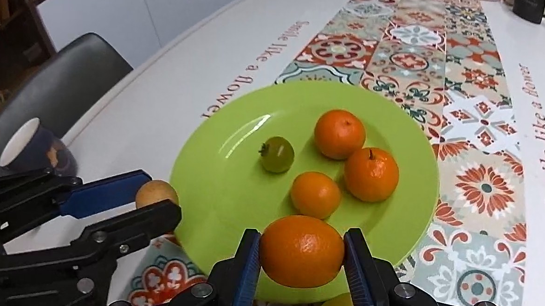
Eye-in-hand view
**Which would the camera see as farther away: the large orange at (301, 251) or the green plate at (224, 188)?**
The green plate

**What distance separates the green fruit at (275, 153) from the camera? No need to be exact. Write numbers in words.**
Twenty-three centimetres

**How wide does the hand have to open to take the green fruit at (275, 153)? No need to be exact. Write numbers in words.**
Three centimetres

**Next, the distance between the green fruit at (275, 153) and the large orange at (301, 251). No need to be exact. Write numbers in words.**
Thirteen centimetres

